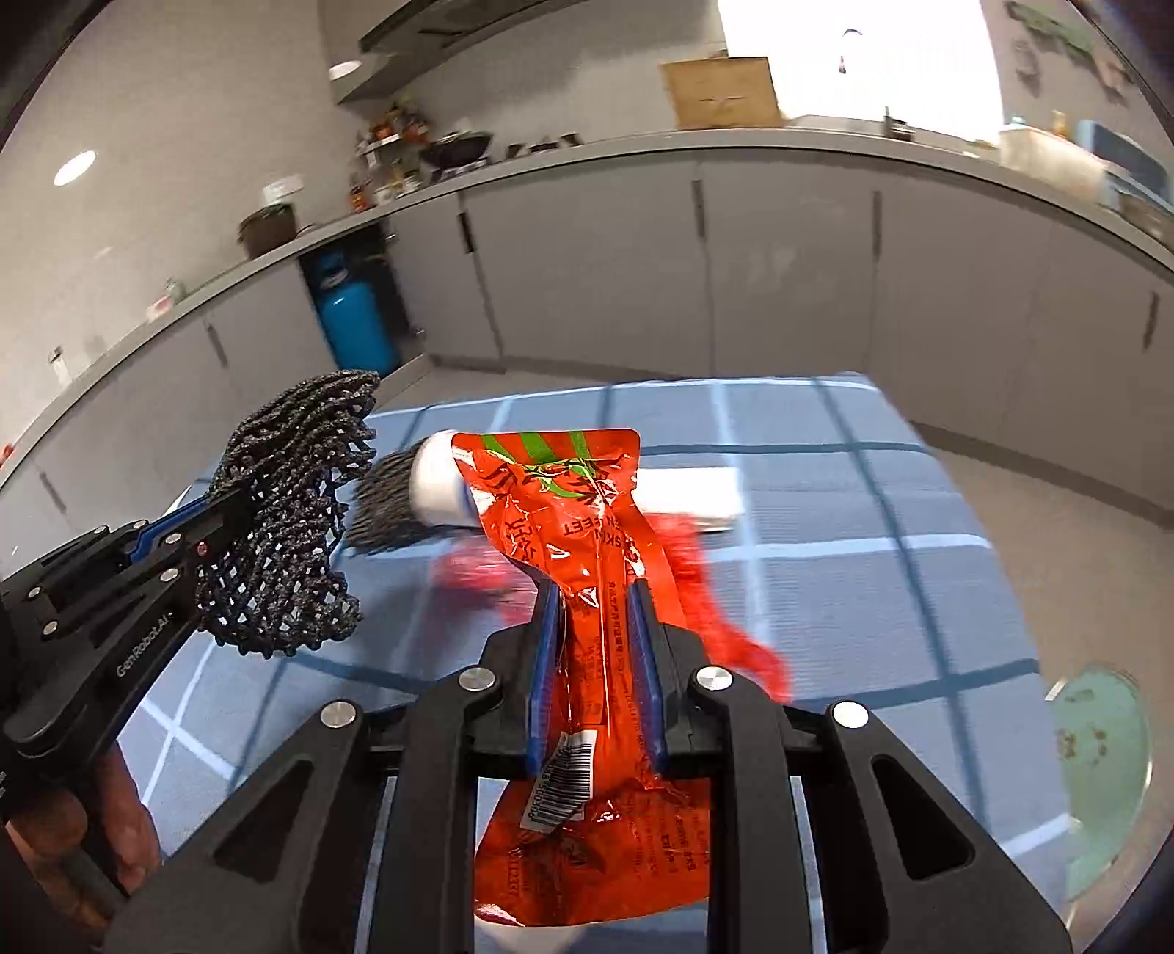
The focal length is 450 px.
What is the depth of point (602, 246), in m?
1.173
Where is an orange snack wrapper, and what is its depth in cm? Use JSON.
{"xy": [581, 515], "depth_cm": 13.8}
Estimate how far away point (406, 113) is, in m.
1.574
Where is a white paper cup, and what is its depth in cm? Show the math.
Position in the image: (437, 489)
Edges: (425, 439), (448, 527)
Apparent span = √((448 - 425)² + (527 - 439)²) = 91 px
Actual span ≈ 6.4 cm
Depth = focal length · actual span / apparent span = 450 · 6.4 / 91 = 31.6 cm
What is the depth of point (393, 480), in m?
0.357
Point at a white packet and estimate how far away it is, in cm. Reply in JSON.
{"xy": [695, 493], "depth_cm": 29.8}
